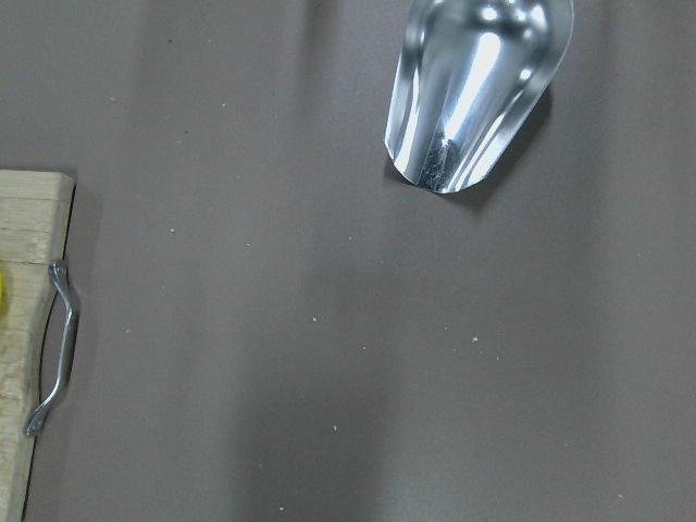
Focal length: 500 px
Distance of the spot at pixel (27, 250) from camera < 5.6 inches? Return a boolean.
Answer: False
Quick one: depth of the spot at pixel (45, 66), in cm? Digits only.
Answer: 38.1
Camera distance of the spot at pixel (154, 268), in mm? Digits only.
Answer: 349
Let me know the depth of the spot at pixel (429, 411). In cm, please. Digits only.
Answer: 31.4
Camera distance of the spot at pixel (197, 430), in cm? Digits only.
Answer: 33.0
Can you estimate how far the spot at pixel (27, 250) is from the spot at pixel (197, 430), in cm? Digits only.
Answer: 16.9
